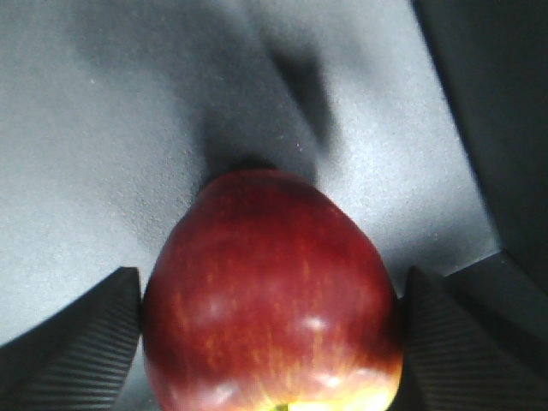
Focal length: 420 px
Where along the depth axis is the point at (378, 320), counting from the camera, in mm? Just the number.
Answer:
97
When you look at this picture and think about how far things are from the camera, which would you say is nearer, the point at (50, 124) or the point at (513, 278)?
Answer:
point at (50, 124)
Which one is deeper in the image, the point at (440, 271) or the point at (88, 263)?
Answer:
point at (440, 271)
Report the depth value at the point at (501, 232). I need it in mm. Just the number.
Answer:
179
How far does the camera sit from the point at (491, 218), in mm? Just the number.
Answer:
177
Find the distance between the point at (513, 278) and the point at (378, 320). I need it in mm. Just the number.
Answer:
113
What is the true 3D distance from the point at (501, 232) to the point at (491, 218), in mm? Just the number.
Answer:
8
